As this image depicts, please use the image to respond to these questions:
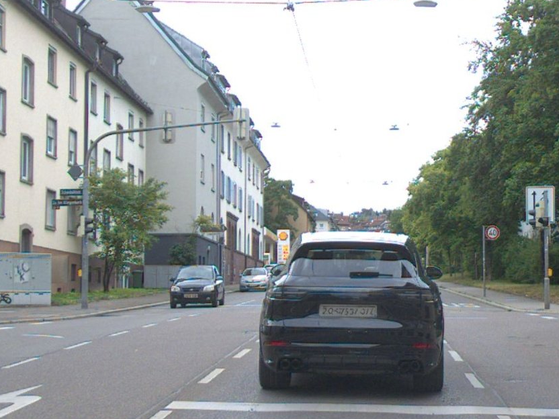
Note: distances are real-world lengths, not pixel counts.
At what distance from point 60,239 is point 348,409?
38986 millimetres

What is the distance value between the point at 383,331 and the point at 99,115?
45.9 metres

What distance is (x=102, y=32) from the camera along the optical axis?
66953 millimetres

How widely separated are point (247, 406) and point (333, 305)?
1251 mm

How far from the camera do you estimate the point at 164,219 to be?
173 ft

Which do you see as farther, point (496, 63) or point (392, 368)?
point (496, 63)

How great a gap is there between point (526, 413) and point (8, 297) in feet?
90.8

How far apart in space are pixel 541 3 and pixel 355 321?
33.3 m

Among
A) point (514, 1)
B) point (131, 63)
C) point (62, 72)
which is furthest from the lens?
point (131, 63)

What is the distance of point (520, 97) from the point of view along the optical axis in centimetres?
4299

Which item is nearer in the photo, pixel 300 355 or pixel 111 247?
pixel 300 355

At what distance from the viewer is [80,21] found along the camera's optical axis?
67066 millimetres

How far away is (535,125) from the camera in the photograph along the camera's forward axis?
129ft

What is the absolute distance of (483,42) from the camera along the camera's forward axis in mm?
50792

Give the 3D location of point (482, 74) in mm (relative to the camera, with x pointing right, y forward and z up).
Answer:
(9572, 50643, 6101)

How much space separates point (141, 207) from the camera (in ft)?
166

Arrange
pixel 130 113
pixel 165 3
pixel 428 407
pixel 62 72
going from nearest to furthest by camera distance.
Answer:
pixel 428 407, pixel 165 3, pixel 62 72, pixel 130 113

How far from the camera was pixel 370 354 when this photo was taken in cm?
1022

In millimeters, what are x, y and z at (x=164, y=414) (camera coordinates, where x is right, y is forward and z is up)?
(-1029, 9916, -1763)

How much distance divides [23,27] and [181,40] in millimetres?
25327

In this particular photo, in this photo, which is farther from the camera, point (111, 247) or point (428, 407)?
point (111, 247)

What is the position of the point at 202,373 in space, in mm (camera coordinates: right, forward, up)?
(-928, 13359, -1903)

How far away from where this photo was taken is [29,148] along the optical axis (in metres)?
44.4
